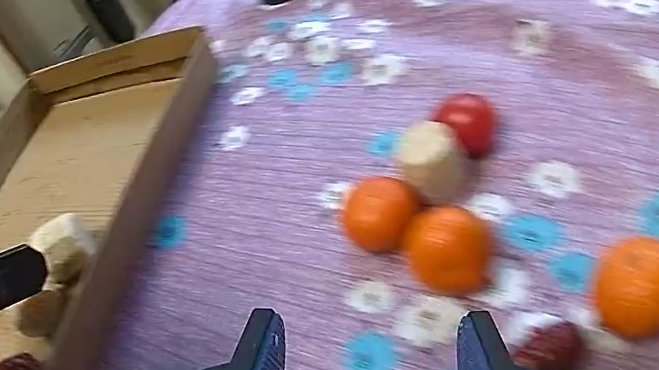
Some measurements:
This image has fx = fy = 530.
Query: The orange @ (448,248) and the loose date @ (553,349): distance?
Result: 5.3 cm
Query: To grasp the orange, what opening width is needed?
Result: 3.5 cm
